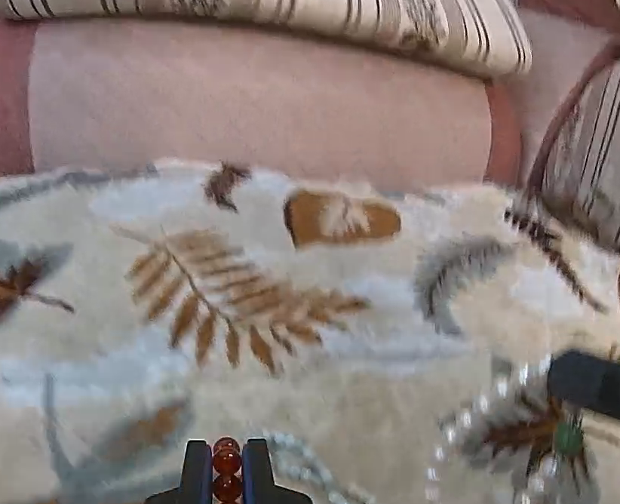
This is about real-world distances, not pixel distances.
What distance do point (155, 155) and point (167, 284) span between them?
0.269 m

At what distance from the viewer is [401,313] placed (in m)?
0.329

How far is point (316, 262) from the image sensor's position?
14.11 inches

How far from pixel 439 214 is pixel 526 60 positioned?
31.4 cm

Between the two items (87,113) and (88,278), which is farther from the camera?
(87,113)

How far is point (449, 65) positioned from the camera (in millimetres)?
604

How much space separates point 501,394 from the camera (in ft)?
0.918

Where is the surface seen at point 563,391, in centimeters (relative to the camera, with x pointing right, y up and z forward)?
(8.5, -4.1, 13.1)

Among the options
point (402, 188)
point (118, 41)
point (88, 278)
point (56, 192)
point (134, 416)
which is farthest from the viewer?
point (402, 188)

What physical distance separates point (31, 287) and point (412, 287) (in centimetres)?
28.3

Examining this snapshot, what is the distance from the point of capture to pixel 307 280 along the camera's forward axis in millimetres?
332

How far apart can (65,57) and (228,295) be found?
14.46 inches

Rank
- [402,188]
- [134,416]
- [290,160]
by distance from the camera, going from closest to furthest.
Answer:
[134,416] < [290,160] < [402,188]

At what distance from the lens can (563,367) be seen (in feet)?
0.441

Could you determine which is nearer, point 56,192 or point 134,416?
point 134,416

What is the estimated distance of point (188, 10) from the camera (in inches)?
18.12

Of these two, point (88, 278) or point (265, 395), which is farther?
point (88, 278)

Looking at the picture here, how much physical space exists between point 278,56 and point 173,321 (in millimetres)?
387

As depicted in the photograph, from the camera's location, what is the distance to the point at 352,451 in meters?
0.212

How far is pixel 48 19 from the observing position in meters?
0.438

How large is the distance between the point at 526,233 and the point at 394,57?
28.0 cm

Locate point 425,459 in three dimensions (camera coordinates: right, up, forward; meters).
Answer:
(0.064, -0.104, 0.219)

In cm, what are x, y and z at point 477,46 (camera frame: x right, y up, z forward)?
(23.4, 28.4, 56.1)
